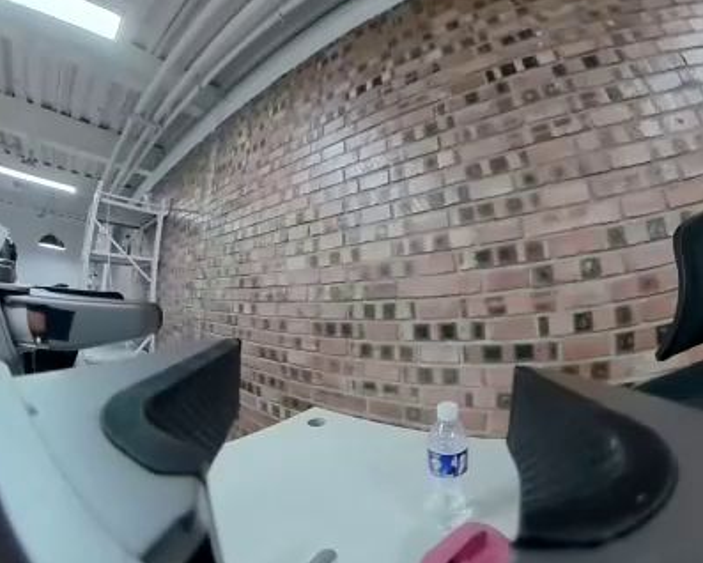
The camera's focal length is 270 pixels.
(1) What's the length of the vector from the surface at 225,298 to the surface at 316,46?
A: 5.482 meters
B: 2.733 meters
C: 10.994 meters
D: 1.363 meters
Solution: D: 1.363 meters
(2) So how far is the surface at 590,340 from the surface at 195,186?
A: 2.193 meters
B: 4.449 meters
Solution: A: 2.193 meters
(3) Tell me the distance from the viewpoint to the surface at 369,117.
A: 0.821 meters
B: 1.368 meters
Solution: A: 0.821 meters
(4) Who's farther from the camera here, the surface at 583,43 or the surface at 316,46?
A: the surface at 316,46
B: the surface at 583,43
Solution: A: the surface at 316,46
